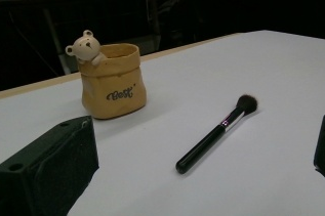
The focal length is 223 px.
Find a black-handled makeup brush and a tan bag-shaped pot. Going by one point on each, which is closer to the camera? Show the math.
Black-handled makeup brush: pixel (214, 134), depth ≈ 23.5 cm
Tan bag-shaped pot: pixel (112, 80), depth ≈ 26.2 cm
Compare the depths: 23.5 < 26.2
Answer: black-handled makeup brush
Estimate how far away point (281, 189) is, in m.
0.18
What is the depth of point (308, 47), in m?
0.52
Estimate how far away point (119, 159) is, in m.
0.22
